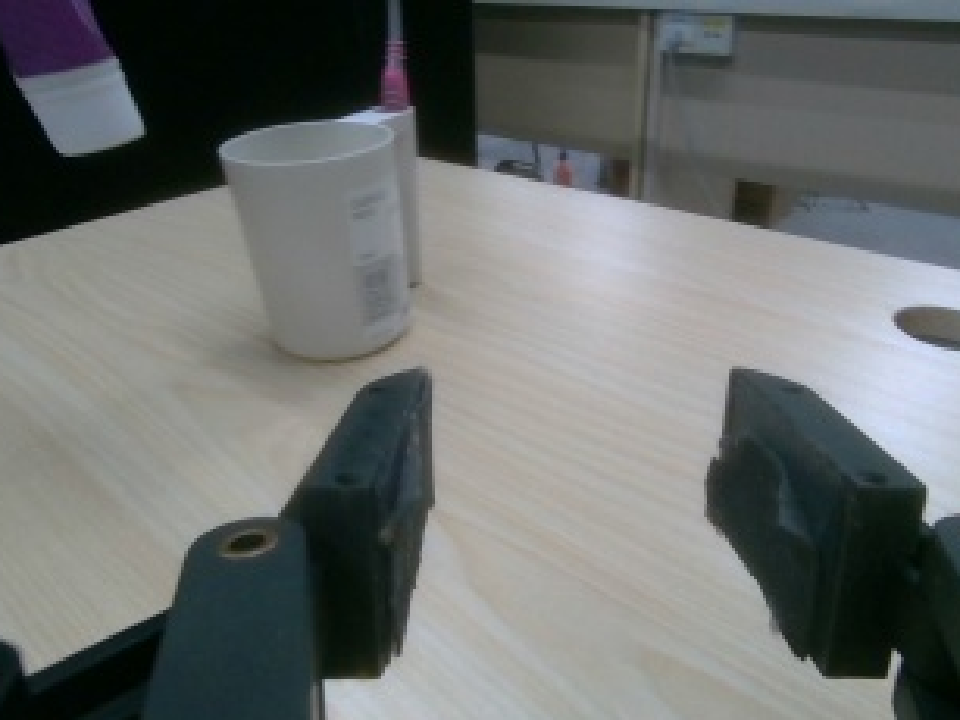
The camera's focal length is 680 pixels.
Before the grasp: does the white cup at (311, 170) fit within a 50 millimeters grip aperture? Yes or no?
no
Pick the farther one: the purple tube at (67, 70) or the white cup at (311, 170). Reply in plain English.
Of the purple tube at (67, 70) and the white cup at (311, 170), the more distant from the viewpoint is the white cup.
